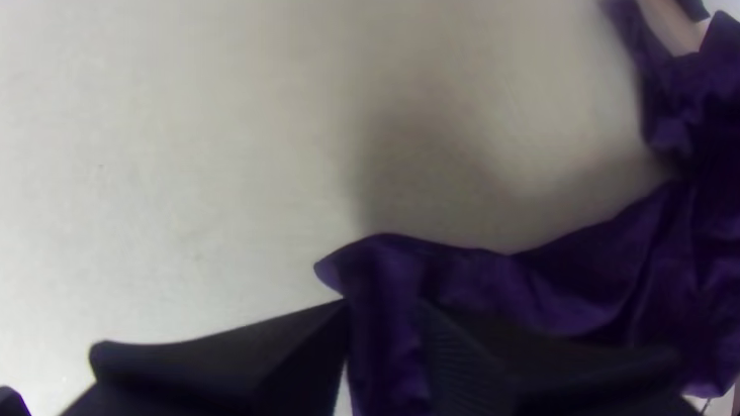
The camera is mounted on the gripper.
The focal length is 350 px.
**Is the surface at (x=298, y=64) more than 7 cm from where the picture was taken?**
Yes

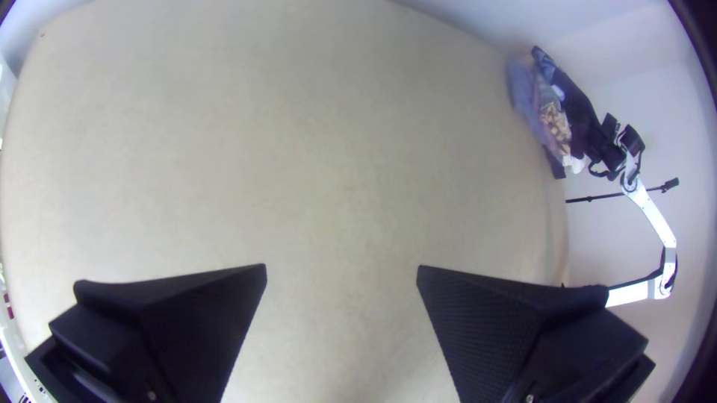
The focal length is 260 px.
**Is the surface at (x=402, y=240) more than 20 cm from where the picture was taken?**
Yes

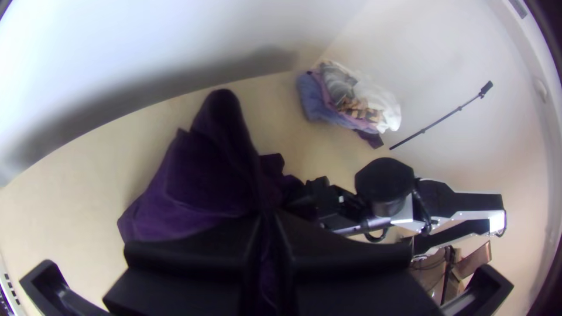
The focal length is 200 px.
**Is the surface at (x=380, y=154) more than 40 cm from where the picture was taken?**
Yes

